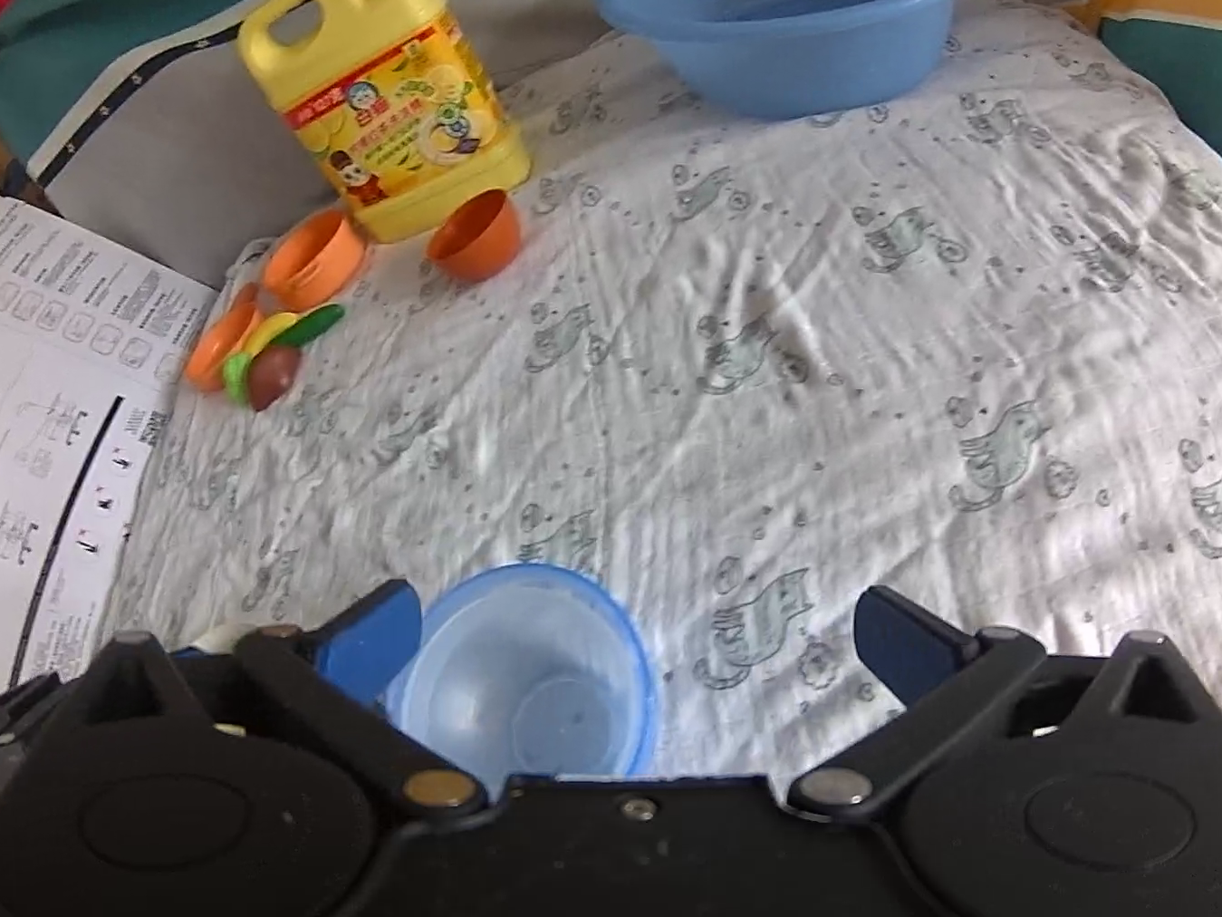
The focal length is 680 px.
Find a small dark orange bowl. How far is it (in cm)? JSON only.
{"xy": [476, 245], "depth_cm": 38.9}
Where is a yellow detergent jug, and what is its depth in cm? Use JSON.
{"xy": [385, 93], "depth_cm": 40.7}
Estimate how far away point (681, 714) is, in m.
0.229
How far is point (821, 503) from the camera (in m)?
0.254
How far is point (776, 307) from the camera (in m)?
0.321
